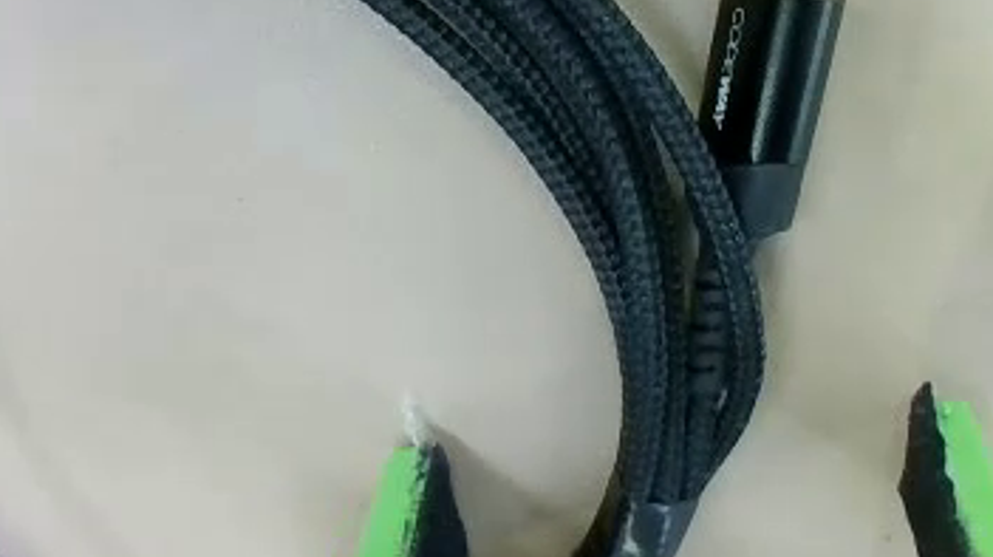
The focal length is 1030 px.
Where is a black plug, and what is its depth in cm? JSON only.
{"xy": [779, 72], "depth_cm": 11.8}
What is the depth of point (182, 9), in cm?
13.0
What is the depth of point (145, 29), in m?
0.13
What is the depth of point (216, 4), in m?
0.13
